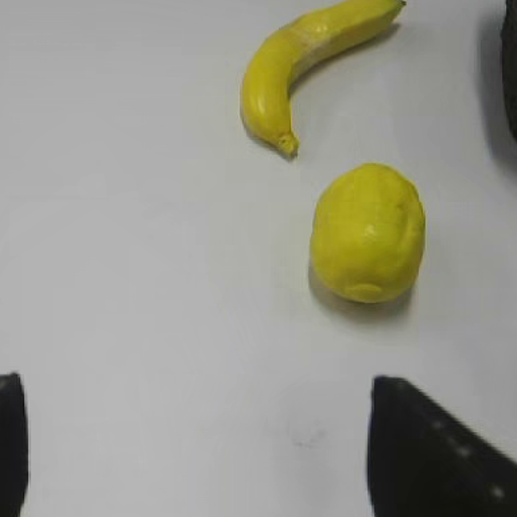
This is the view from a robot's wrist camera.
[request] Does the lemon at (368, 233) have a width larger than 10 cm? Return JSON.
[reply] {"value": false}
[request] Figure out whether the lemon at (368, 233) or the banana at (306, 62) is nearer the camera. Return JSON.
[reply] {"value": "lemon"}
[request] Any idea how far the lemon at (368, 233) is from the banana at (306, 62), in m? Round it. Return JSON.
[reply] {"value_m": 0.19}
